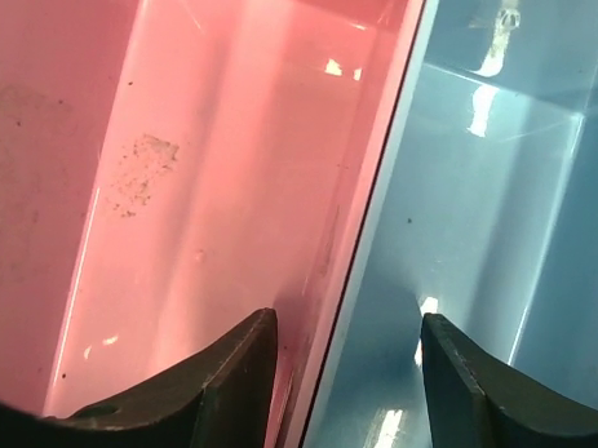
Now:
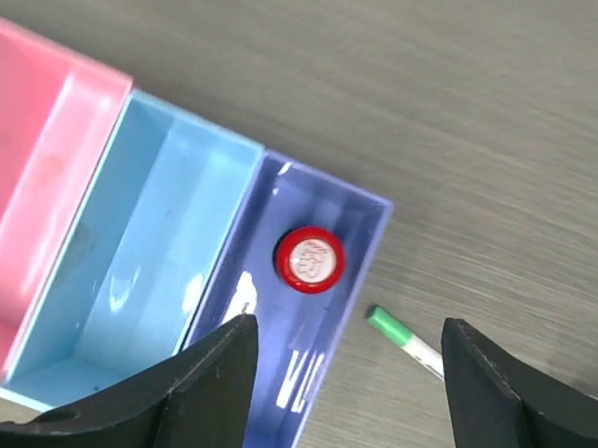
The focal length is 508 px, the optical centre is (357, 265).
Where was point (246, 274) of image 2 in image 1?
hidden
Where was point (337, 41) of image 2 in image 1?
out of view
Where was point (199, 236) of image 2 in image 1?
hidden
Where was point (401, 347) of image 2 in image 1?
out of view
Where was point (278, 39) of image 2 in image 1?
out of view
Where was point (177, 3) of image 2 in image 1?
out of view
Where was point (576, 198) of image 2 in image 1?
out of view
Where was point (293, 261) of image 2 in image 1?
out of view
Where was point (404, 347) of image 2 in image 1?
out of view
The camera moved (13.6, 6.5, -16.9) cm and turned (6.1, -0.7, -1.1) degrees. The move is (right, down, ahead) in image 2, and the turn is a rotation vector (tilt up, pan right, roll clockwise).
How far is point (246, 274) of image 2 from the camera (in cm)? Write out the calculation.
Same point in image 1: hidden, so can't triangulate
Estimated depth ≈ 33.2 cm
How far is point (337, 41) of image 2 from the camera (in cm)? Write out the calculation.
Same point in image 1: out of view, so can't triangulate
Estimated depth ≈ 34.0 cm
